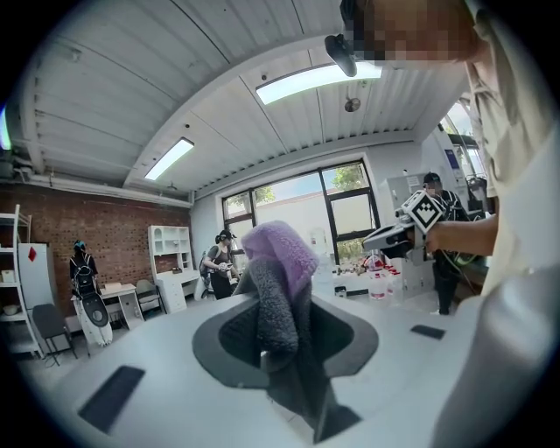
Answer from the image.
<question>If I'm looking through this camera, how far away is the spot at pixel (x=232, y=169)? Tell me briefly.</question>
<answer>Maybe 2.73 m.</answer>
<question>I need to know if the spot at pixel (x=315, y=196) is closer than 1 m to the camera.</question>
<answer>No</answer>
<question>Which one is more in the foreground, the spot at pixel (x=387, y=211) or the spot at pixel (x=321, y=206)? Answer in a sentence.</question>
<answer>It's the spot at pixel (x=387, y=211).</answer>
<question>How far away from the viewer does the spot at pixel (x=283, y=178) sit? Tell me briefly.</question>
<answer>Around 2.93 m.</answer>
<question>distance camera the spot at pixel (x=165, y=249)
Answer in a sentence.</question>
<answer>I'd say 2.47 m.</answer>
